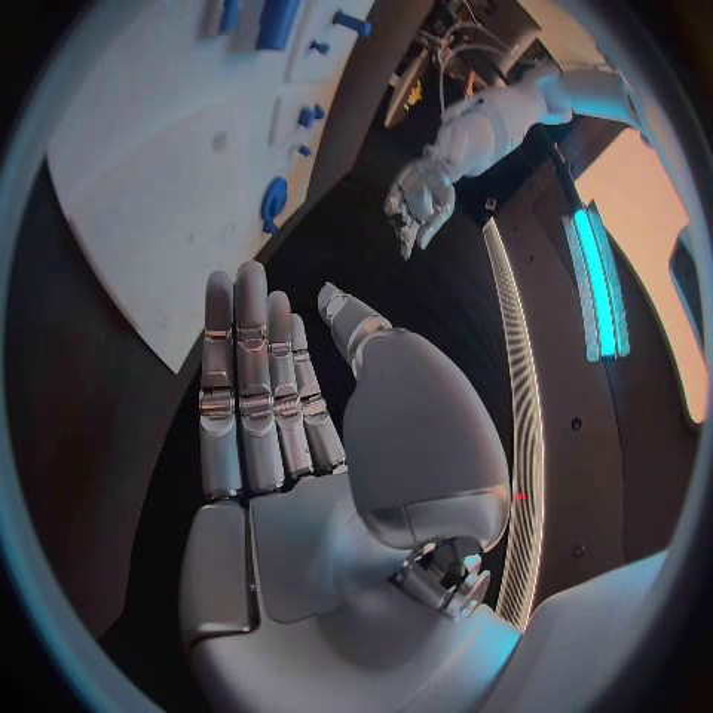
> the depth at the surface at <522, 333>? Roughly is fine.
1.7 m.
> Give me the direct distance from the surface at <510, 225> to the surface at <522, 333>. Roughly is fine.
1.5 m.
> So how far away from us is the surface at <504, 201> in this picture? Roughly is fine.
2.3 m.
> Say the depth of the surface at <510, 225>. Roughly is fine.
2.1 m.
